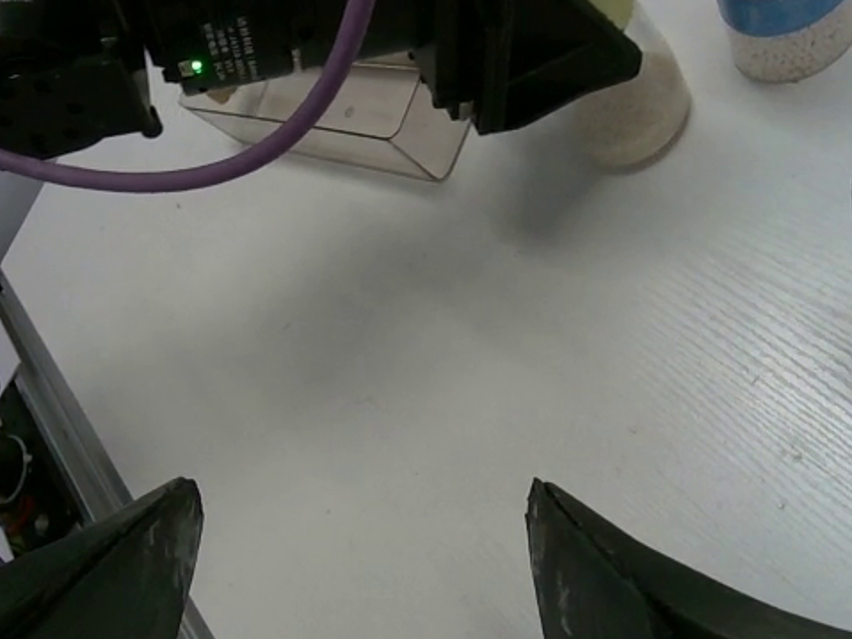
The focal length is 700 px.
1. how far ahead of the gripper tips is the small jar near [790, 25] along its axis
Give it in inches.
About 10.0 in, forward only.
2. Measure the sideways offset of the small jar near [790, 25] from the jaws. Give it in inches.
Maybe 7.3 in to the right.
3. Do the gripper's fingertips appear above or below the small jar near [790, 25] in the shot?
In the shot, the gripper's fingertips are below the small jar near [790, 25].
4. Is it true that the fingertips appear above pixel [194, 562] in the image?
Yes.
